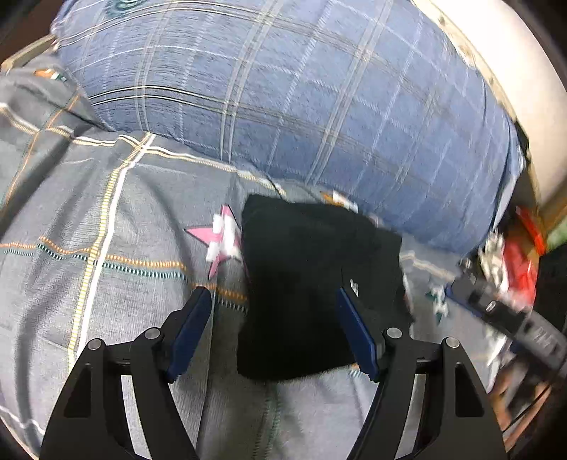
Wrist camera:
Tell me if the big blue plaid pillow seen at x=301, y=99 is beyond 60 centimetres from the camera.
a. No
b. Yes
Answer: a. No
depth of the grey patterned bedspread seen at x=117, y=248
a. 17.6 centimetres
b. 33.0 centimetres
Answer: a. 17.6 centimetres
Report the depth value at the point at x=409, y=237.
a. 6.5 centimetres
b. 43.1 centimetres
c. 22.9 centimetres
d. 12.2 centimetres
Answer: b. 43.1 centimetres
